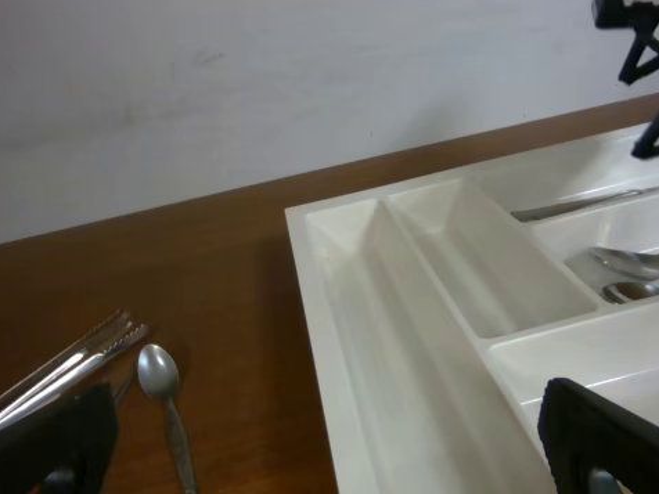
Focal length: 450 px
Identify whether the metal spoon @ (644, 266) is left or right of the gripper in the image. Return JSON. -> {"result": "right"}
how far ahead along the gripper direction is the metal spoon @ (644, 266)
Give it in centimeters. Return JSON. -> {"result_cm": 23.4}
